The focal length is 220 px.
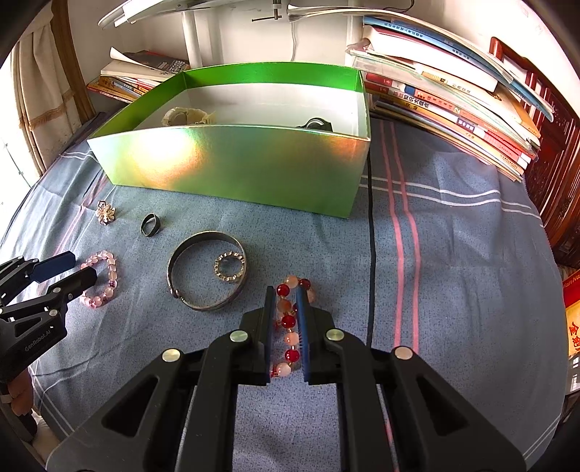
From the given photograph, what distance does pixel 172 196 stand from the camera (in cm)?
19.4

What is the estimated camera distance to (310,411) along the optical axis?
0.096m

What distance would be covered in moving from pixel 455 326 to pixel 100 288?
0.280 m

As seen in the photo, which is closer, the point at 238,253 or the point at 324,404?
the point at 324,404

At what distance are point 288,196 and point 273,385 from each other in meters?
0.129

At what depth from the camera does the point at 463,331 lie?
112 millimetres

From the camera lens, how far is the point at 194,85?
0.279 meters

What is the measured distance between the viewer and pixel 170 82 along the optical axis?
0.800 feet

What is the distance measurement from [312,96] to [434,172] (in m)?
0.190

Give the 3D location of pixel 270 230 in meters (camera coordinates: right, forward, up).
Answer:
(-0.012, 0.168, 0.005)

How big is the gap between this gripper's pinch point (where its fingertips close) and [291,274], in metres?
0.021

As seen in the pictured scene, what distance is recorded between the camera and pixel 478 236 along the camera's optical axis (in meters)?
0.150

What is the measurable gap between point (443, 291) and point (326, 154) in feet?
0.420

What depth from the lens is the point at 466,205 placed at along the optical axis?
175mm

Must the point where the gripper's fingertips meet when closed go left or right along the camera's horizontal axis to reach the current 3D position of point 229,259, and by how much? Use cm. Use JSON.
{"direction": "left", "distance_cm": 4.2}

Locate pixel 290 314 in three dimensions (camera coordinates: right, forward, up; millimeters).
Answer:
(2, 125, -46)

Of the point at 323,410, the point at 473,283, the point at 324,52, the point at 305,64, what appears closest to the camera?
the point at 323,410

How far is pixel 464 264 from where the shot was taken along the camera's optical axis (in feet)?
0.463

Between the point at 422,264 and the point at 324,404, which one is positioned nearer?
the point at 324,404

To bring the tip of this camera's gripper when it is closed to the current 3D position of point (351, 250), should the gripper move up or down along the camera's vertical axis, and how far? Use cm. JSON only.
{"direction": "up", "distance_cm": 2.6}

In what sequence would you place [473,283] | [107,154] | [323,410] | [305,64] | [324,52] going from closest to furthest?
[323,410] → [473,283] → [107,154] → [305,64] → [324,52]

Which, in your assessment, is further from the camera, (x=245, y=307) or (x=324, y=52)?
(x=324, y=52)

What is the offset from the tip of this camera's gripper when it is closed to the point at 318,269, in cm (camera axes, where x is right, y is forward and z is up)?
(2.0, 1.9, 1.4)

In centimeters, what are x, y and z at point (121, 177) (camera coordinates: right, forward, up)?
(-18.4, 19.2, 6.6)

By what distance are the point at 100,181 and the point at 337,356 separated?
13.11 inches

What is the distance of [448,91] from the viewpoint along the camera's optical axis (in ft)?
0.581

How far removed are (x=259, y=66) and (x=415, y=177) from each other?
0.247 metres
